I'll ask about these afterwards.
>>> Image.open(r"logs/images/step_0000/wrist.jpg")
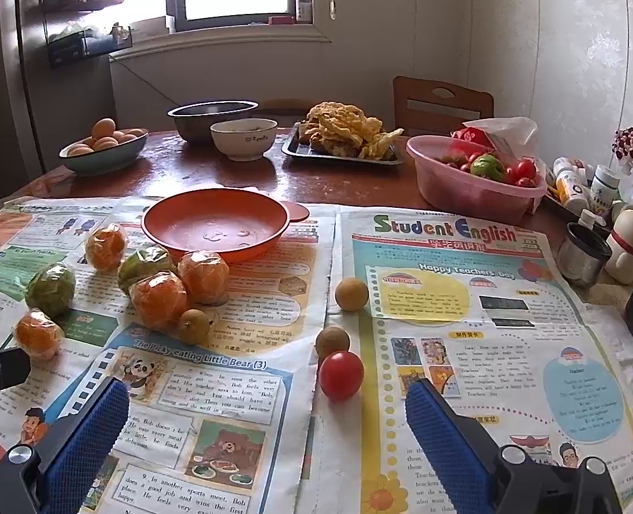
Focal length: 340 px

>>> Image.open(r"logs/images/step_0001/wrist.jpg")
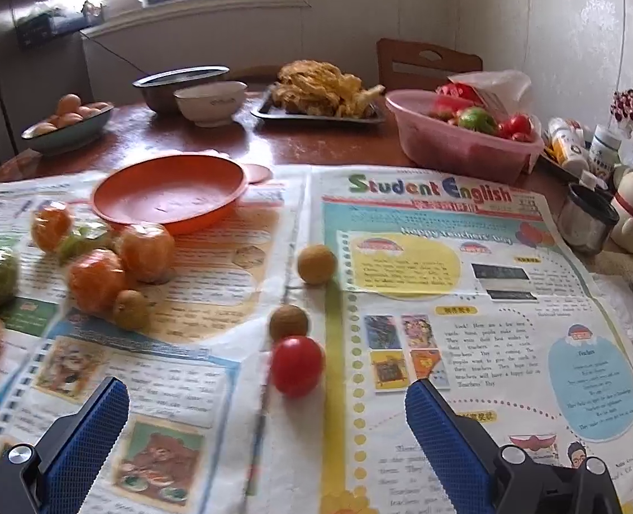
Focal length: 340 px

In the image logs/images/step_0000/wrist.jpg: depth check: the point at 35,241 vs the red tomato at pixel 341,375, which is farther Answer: The point at 35,241.
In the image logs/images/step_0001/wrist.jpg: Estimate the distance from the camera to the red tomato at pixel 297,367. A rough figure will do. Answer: Roughly 15 centimeters.
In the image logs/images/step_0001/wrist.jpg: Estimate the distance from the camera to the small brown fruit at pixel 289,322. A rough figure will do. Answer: Roughly 18 centimeters.
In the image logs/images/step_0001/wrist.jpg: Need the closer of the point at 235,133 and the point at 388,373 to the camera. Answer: The point at 388,373.
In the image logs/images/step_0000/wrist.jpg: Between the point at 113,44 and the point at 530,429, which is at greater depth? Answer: The point at 113,44.
